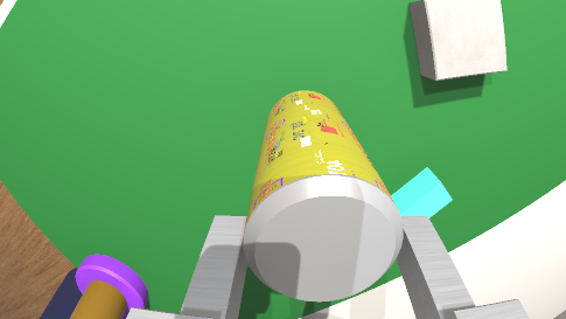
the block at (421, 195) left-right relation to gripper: Right
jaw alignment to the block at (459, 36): Right: 91 mm, up: 77 mm
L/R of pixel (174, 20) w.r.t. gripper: Left
